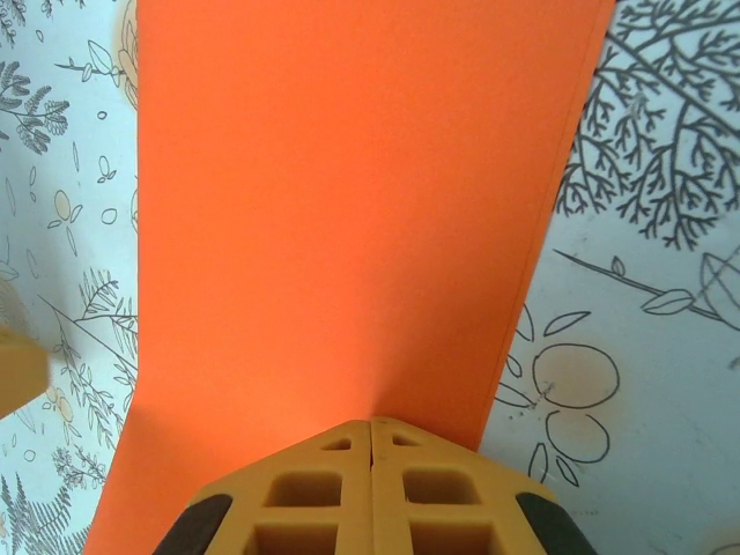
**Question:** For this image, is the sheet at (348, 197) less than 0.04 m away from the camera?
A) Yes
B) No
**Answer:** B) No

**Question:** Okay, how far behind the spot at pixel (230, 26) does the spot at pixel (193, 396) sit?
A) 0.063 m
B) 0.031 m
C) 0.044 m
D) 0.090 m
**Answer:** B) 0.031 m

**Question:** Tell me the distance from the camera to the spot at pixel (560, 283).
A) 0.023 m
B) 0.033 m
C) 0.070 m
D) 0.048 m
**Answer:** C) 0.070 m

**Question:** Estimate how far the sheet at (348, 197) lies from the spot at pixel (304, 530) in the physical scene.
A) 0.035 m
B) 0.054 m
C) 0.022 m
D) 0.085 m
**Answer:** B) 0.054 m

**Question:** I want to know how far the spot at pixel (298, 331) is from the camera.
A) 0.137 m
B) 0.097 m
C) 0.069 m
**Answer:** B) 0.097 m

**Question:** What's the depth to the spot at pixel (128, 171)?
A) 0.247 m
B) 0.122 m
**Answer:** B) 0.122 m

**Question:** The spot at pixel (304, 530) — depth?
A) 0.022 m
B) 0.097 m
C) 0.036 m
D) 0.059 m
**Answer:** D) 0.059 m

